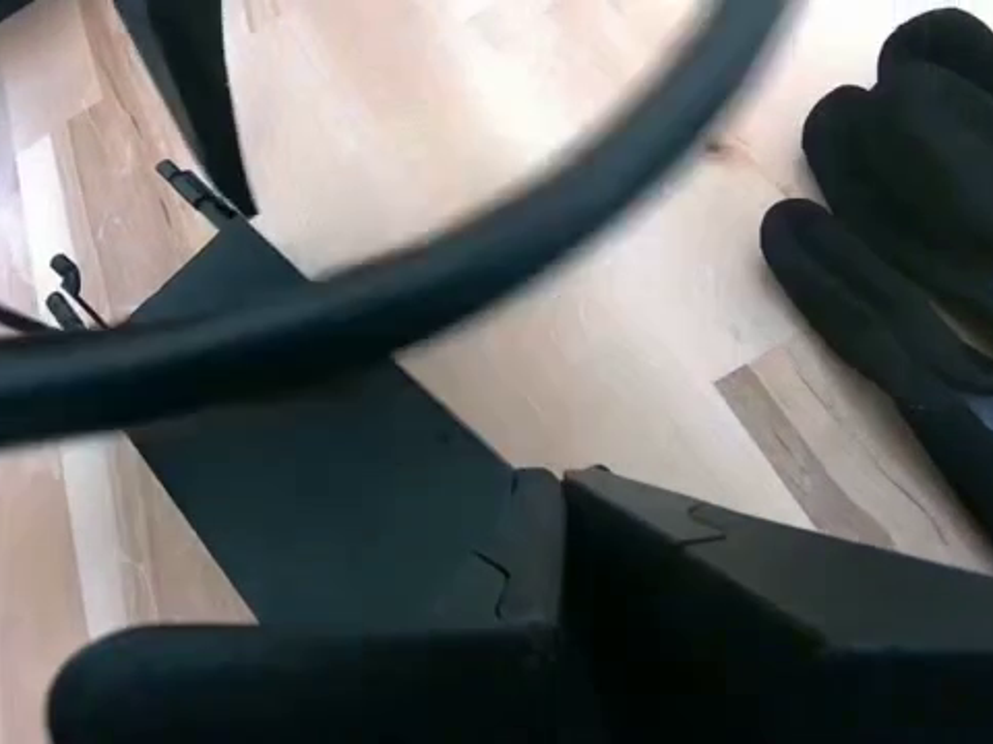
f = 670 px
how far forward must the claw go to be level with the black glove @ (991,271)
A rough figure will do. Write numbers in words. four centimetres
teleop check: sideways distance from claw to the black glove @ (991,271)? A rough figure will do. Write numbers in words. nine centimetres right
vertical distance from gripper axis to the black glove @ (991,271) (gripper frame)? A rough figure will do. Write numbers in words. three centimetres up
